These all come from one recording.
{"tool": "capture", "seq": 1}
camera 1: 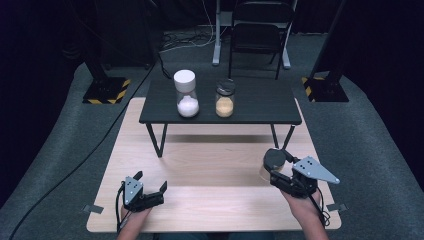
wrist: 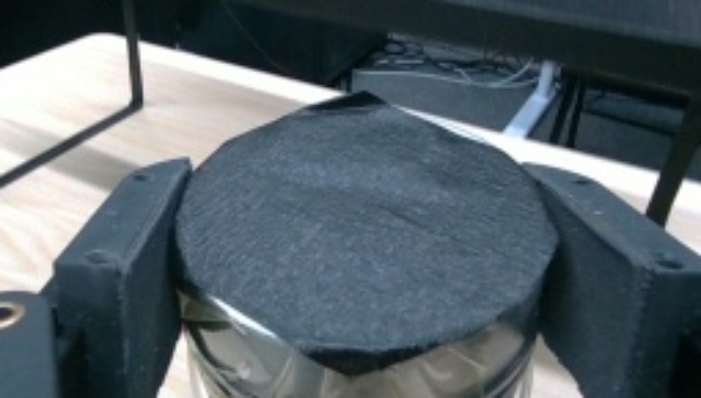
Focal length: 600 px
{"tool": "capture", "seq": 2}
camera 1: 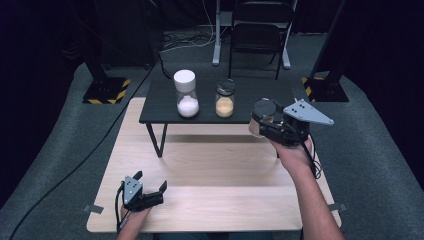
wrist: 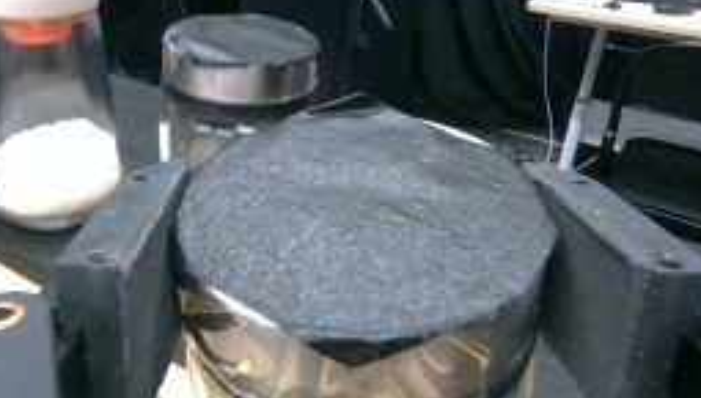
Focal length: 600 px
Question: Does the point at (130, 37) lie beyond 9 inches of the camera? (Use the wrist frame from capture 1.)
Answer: Yes

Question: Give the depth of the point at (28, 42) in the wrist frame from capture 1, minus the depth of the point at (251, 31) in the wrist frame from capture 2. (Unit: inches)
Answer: 48.7 inches

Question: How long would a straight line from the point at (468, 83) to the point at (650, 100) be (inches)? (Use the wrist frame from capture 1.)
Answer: 37.9 inches

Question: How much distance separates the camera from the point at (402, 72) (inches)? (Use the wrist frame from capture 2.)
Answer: 88.7 inches

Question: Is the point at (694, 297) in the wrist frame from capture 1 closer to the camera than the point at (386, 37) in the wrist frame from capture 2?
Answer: Yes

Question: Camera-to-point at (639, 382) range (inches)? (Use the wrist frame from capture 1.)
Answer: 2.8 inches

